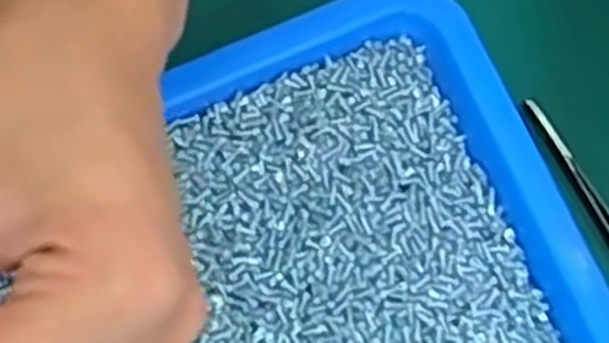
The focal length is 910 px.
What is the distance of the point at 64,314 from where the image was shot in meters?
0.150

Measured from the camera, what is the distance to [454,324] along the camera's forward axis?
0.270m

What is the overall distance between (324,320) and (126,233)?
0.120m

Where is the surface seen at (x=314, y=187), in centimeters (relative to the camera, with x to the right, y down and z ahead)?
(0.3, 0.5, 27.4)

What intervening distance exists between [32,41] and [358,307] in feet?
0.442

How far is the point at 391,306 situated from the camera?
10.68 inches

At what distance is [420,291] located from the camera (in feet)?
0.891

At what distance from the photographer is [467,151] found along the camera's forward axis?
11.05 inches

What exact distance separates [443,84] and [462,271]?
5.7cm

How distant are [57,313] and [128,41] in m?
0.067

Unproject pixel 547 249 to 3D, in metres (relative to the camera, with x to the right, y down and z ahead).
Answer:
(0.071, 0.023, 0.269)

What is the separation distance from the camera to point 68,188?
164 mm

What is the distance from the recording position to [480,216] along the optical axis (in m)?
0.277

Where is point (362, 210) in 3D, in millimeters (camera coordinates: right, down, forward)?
(17, 12, 274)

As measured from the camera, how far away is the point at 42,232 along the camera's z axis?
16.0cm

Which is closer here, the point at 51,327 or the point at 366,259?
the point at 51,327

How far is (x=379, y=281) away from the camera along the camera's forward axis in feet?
0.893
